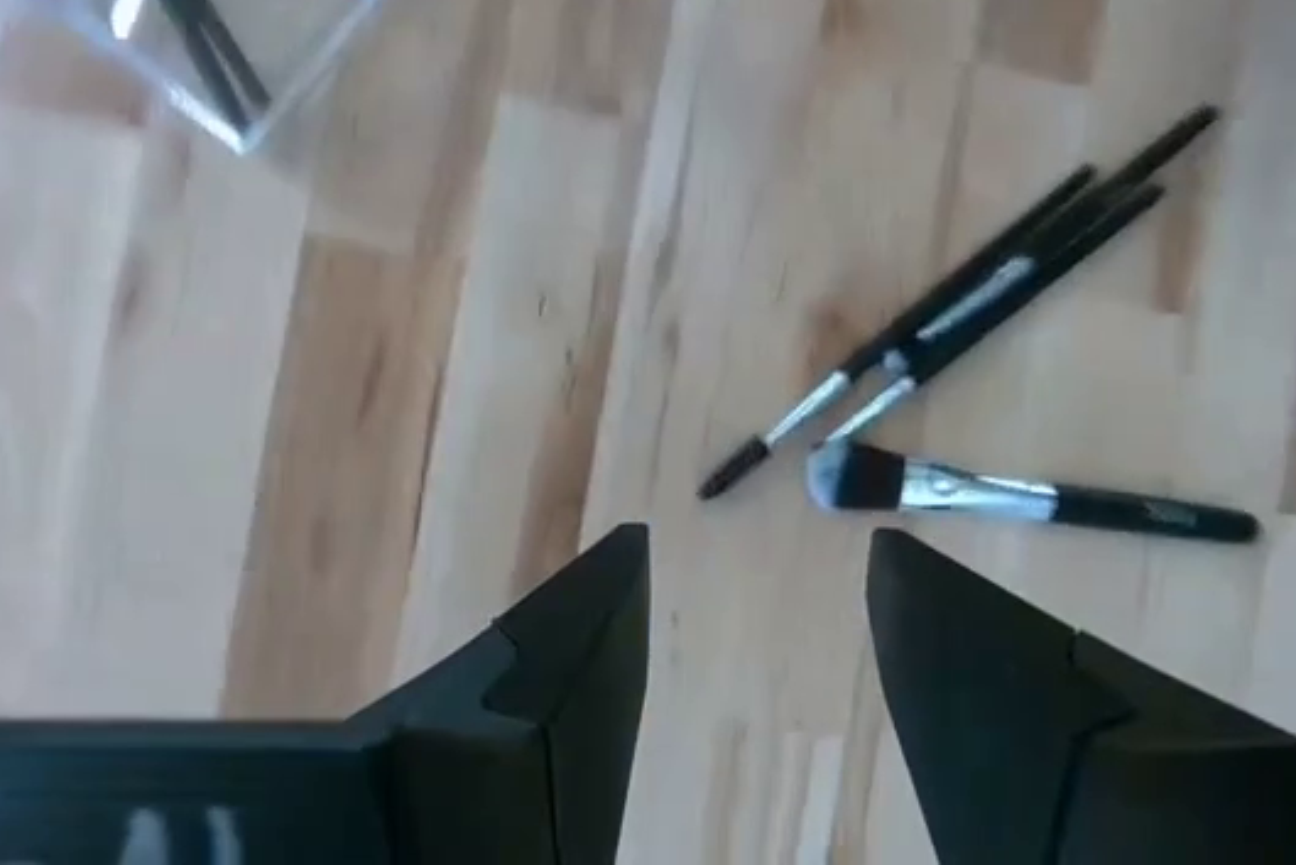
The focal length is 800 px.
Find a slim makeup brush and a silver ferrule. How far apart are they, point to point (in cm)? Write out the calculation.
Slim makeup brush: at (861, 476), depth ≈ 23.5 cm
Silver ferrule: at (944, 486), depth ≈ 23.6 cm
Gap in the image plane ≈ 2.5 cm
Depth gap = 23.6 - 23.5 = 0.1 cm
Total distance = √(gap in the image plane² + depth gap²) = √(2.5² + 0.1²) = 2.5 cm
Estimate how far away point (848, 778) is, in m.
0.24
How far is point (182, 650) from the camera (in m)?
0.21
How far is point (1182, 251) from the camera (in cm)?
25.1
